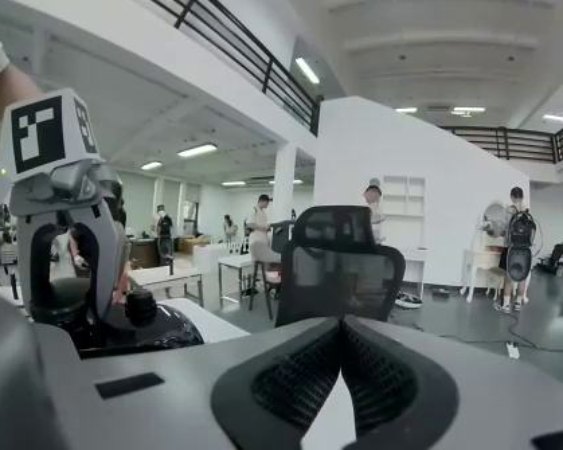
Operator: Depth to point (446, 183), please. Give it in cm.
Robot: 283.7cm
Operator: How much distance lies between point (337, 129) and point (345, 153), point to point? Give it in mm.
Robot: 618mm
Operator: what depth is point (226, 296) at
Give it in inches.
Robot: 129.9in
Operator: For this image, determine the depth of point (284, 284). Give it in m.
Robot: 0.872m
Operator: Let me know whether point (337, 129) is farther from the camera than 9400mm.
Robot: no
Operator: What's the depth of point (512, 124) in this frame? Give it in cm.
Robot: 339.0cm
